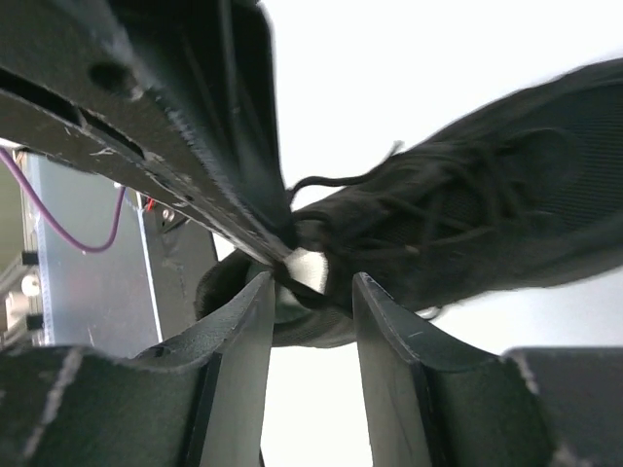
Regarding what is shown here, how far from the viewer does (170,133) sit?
86 mm

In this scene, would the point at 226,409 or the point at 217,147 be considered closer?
the point at 226,409

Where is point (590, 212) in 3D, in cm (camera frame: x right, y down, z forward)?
(10.7, -0.9, 14.7)

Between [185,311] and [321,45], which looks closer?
[321,45]

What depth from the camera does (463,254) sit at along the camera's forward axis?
0.155 m

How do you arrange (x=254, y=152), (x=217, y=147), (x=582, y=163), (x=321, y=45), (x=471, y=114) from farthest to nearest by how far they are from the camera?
1. (x=321, y=45)
2. (x=471, y=114)
3. (x=582, y=163)
4. (x=254, y=152)
5. (x=217, y=147)

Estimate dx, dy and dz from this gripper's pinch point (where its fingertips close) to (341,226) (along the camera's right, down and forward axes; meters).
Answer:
(0.013, -0.021, 0.025)

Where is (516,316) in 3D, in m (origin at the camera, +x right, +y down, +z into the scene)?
(0.117, 0.047, 0.221)

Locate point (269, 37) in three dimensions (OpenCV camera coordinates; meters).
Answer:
(-0.015, -0.063, 0.119)

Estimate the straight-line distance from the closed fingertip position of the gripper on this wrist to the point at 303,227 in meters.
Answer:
0.041

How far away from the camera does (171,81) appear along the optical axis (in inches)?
3.53

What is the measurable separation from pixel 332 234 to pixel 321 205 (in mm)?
29

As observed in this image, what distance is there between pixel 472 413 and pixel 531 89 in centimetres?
18.3

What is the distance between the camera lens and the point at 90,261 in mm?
581

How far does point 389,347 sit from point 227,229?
0.216 feet

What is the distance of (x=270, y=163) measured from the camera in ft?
0.425

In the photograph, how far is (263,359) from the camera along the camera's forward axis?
114 mm

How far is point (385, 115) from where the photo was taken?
280 mm

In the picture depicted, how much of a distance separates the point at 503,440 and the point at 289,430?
0.325 metres

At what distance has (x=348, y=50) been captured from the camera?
303mm

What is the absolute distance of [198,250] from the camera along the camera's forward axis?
41.0 cm

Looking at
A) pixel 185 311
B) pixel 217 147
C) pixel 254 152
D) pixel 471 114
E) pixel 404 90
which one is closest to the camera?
pixel 217 147

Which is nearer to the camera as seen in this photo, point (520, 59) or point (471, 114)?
point (471, 114)

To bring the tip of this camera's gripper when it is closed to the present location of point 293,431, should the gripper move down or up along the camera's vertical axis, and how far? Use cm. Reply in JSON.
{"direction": "down", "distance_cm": 14.9}

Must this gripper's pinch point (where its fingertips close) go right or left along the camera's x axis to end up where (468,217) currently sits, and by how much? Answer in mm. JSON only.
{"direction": "right", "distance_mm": 65}

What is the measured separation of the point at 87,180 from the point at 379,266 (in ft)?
1.960

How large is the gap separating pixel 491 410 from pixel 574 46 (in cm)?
24.4
